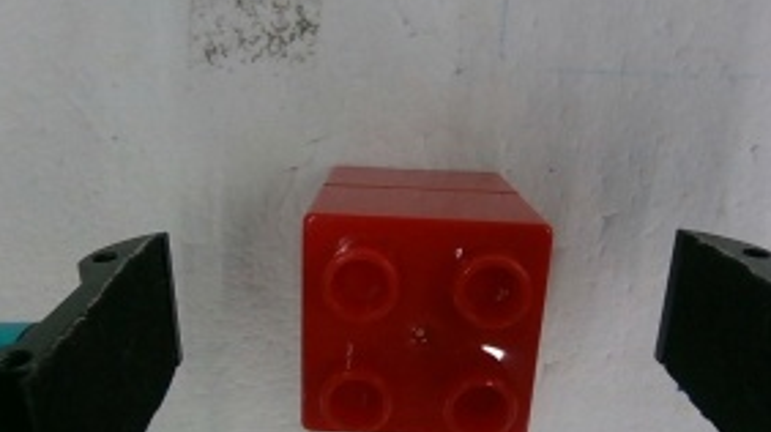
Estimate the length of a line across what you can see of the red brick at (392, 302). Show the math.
Actual size ~ 3.0 cm
Endpoints: (304, 298), (541, 310)
Apparent size = sqrt((541 - 304)**2 + (310 - 298)**2) = 237 px
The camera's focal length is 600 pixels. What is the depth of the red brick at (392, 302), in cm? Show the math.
Distance from the camera = focal length * actual size / apparent size = 600 * 3.0 / 237 = 7.6 cm
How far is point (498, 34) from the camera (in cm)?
10.6
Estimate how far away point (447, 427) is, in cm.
8.1
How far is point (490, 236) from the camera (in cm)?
7.5
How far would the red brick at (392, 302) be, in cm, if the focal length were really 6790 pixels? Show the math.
Distance from the camera = focal length * actual size / apparent size = 6790 * 3.0 / 237 = 85.9 cm
